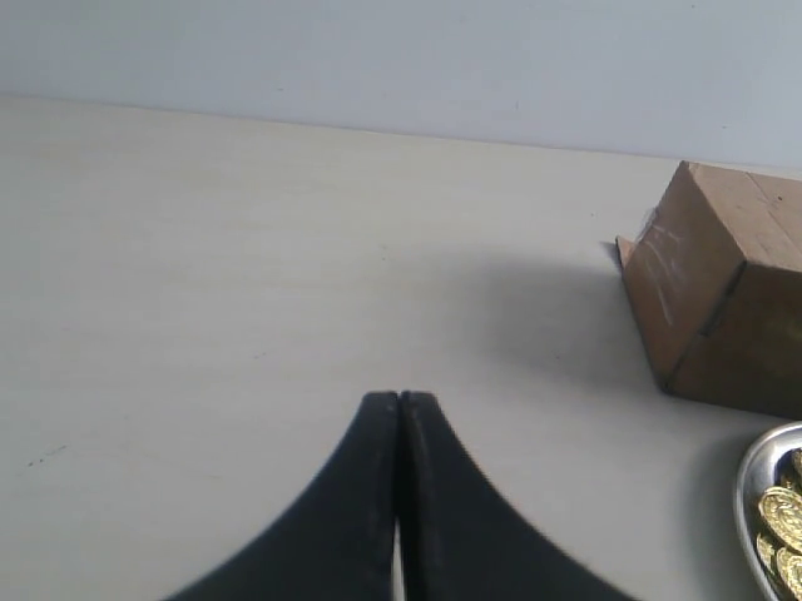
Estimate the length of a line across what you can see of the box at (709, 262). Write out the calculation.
Physical size ≈ 16.1 cm
Opposite edges: (709, 167), (709, 402)
Size in pixels = 402 - 167 = 235 px
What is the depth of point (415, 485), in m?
0.085
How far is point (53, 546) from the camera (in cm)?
26.8
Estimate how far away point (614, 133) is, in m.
0.712
